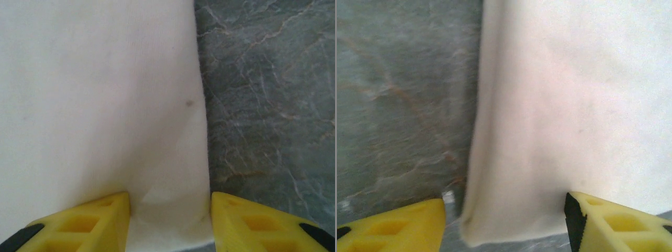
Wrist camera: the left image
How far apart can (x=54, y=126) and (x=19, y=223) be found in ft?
0.181

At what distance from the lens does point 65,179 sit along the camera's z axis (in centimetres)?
9.9

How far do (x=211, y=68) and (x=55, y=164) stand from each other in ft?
0.285

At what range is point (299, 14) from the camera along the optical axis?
0.241 ft

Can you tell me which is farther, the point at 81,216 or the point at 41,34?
the point at 41,34

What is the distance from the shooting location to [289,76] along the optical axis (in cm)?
7.8

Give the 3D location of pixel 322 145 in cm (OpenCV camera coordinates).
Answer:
(6.0, 0.8, 7.9)

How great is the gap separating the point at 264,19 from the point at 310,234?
0.074m

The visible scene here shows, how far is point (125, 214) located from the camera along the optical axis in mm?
86

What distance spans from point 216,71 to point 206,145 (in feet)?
0.106

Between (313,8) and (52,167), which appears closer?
(313,8)

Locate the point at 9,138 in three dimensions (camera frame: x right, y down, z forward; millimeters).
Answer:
(-81, 7, 103)

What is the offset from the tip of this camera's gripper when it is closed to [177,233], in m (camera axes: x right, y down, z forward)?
(0.003, 0.016, 0.002)

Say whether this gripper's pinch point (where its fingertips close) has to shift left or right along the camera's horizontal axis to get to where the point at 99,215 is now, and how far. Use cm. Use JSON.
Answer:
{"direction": "left", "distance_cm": 2.4}

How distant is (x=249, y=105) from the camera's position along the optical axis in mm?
85

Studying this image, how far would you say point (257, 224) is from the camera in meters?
0.071

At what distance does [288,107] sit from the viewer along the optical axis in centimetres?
8.0

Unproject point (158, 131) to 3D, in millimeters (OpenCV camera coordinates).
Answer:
(-5, 3, 90)

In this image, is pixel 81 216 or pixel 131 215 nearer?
pixel 81 216

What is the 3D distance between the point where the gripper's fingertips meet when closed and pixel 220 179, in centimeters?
2.5

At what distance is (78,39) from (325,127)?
10.9 cm

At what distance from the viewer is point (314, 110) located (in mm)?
78

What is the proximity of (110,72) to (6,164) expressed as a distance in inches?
2.89

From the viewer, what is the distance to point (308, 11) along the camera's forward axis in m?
0.072
